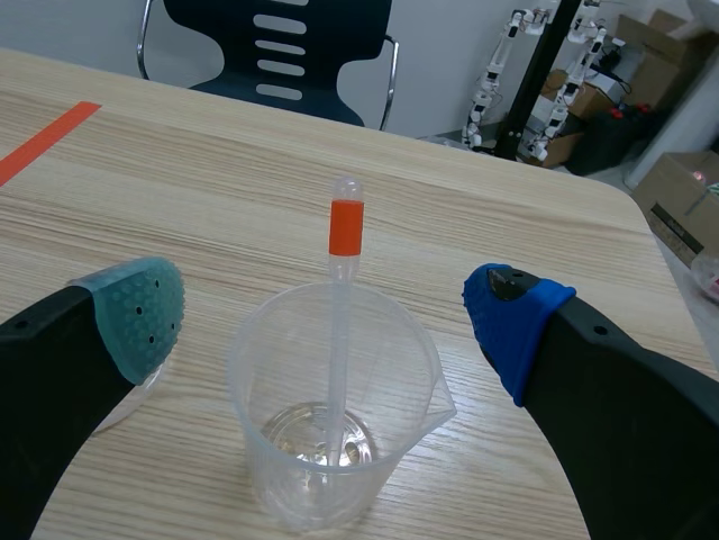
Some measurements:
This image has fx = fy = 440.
Pixel (499, 430) is at a depth of 24.7 cm.
Pixel (617, 42) and pixel (686, 341) are 187.2 cm apart.
In this photo, of pixel (412, 343) and pixel (617, 42), the more distant one is pixel (617, 42).
The camera sees pixel (684, 488) at a depth of 6.3 cm.
Seen from the camera, pixel (136, 329) lies at a depth of 10.1 cm.
Pixel (686, 341) appears at a camera distance of 31.4 cm.
